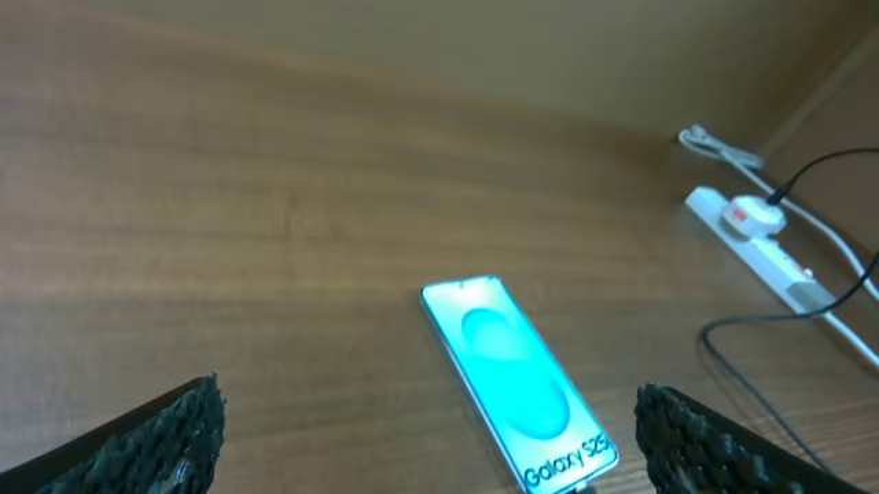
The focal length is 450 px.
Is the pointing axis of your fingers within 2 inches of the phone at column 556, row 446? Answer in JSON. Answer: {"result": false}
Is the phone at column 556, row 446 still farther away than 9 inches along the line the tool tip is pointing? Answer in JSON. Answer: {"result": false}
